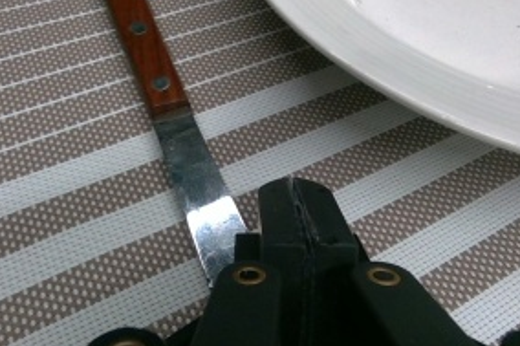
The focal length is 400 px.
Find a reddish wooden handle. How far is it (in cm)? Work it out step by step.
Location: (152, 66)
Edge pixels: (125, 43), (159, 30)
Apparent size = sqrt((159 - 125)^2 + (43 - 30)^2) = 36 px
Real size ≈ 1.3 cm
Distance = focal length * real size / apparent size = 400 * 1.3 / 36 = 14.4 cm
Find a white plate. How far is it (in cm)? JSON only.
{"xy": [502, 46], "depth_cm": 14.9}
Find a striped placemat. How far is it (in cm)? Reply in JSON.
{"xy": [32, 255], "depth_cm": 10.6}
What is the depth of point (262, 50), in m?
0.148
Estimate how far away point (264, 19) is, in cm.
15.6
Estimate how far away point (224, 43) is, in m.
0.149
